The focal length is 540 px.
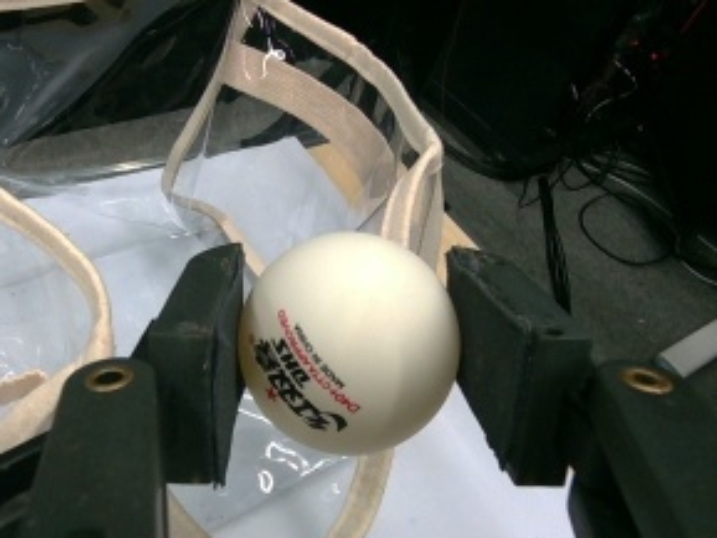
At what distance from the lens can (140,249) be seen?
1.243 feet

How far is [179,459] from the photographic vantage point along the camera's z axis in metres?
0.075

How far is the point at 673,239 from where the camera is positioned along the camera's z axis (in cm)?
157.2

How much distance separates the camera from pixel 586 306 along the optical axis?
4.477ft

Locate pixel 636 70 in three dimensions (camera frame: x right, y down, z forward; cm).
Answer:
(80.0, -57.8, 163.7)

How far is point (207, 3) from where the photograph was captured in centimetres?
27.8

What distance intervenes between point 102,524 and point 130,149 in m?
0.318

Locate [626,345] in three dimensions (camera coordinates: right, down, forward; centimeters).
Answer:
(61.3, 17.7, 131.8)

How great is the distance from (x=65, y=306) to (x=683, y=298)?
1.516 meters

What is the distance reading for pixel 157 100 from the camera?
0.302 meters

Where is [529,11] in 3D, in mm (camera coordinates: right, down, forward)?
(402, -614, 1309)

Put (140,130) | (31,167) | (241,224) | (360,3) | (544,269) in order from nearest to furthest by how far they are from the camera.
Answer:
(31,167)
(140,130)
(241,224)
(360,3)
(544,269)

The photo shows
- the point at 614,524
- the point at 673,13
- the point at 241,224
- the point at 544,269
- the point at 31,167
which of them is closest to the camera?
the point at 614,524

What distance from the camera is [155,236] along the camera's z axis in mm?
387

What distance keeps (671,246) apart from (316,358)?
1716mm

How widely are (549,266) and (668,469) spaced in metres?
1.436

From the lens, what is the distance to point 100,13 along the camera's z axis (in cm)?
24.3

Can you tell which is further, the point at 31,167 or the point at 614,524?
the point at 31,167

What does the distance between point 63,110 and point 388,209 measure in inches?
7.61

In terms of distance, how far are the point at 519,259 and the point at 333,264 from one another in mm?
1390

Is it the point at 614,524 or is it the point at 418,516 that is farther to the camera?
the point at 418,516

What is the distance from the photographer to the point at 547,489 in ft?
1.123

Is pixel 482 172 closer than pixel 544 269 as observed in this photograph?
No
